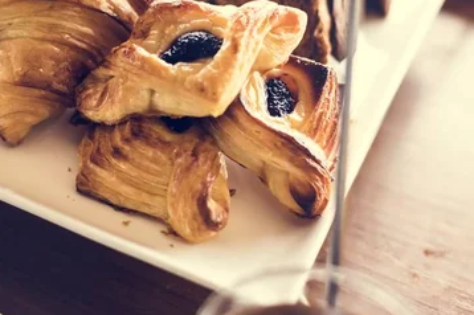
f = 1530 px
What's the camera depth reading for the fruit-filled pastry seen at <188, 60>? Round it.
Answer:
0.61 m
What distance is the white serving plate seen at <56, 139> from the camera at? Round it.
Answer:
0.65 m
